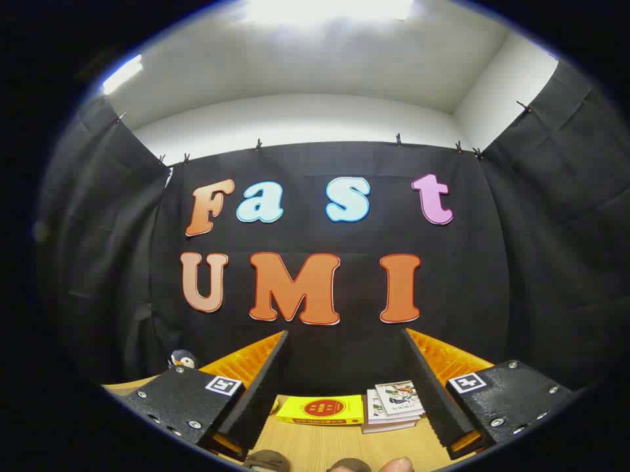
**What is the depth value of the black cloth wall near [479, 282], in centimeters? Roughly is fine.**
Approximately 69 cm.

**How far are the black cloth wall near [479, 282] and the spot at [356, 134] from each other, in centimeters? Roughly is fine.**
Approximately 172 cm.

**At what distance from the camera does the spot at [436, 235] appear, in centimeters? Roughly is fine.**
Approximately 80 cm.

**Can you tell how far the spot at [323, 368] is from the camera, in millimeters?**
Approximately 679 mm.

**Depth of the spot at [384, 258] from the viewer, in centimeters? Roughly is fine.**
Approximately 80 cm.

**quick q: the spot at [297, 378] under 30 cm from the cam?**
No.

